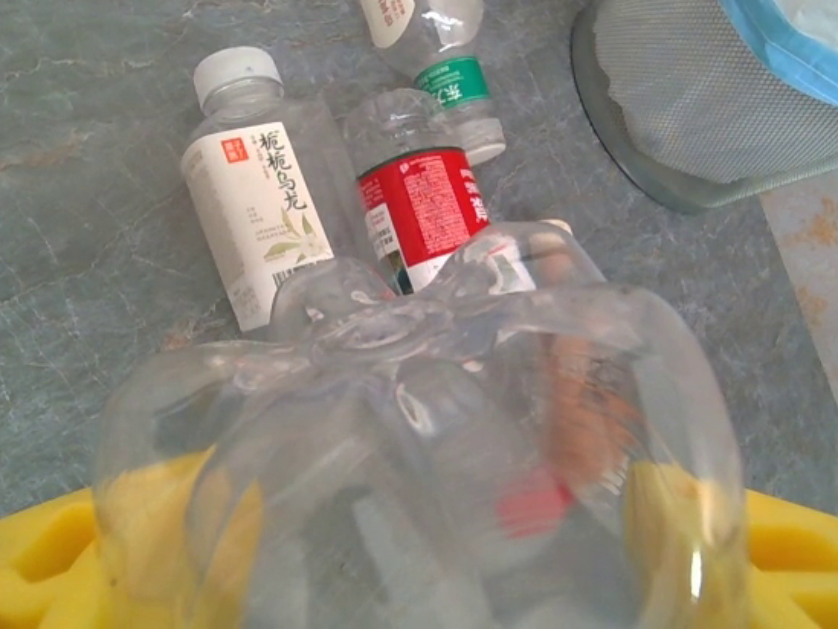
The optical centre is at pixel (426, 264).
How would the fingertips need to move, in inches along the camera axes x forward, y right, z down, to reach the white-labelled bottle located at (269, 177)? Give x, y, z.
(6.5, -2.7, -2.8)
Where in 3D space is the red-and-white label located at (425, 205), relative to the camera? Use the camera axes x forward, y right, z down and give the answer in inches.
(11.5, 0.0, -1.1)
